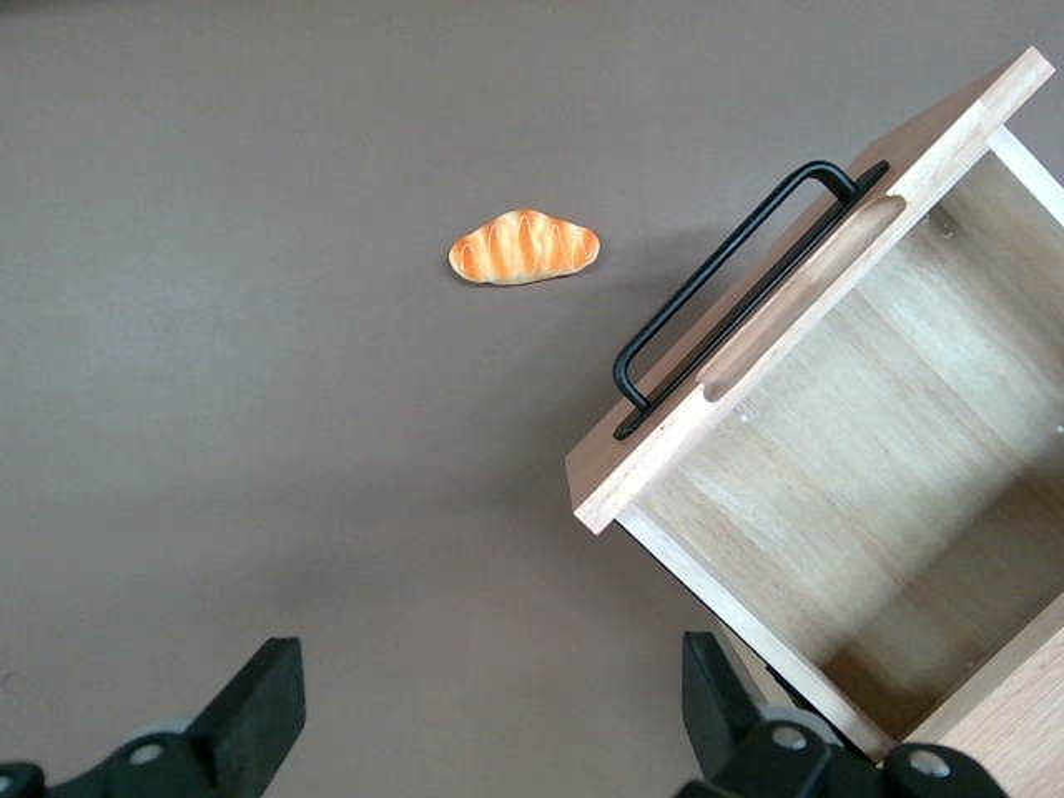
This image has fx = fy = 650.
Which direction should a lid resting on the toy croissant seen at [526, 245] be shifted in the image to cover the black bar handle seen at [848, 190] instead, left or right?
Right.
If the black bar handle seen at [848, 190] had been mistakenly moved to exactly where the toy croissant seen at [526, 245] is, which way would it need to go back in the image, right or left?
Right.
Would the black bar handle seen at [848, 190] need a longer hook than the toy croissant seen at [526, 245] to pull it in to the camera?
No.
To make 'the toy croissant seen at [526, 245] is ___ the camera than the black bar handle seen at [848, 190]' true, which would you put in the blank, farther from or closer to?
Farther from.
